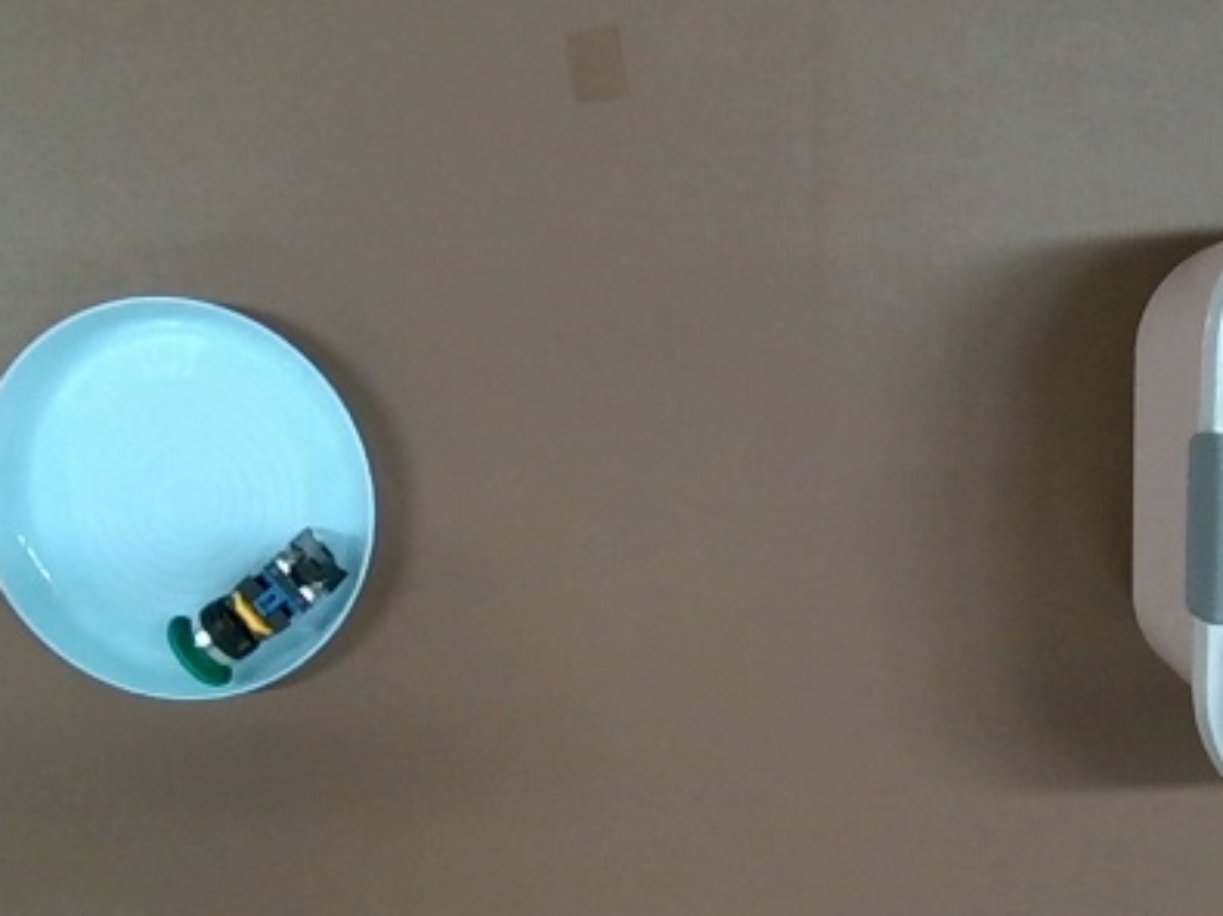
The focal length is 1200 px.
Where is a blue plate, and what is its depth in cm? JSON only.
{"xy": [162, 444], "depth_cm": 55.5}
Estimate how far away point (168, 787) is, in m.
0.594
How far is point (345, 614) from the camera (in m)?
0.545
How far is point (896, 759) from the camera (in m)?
0.576
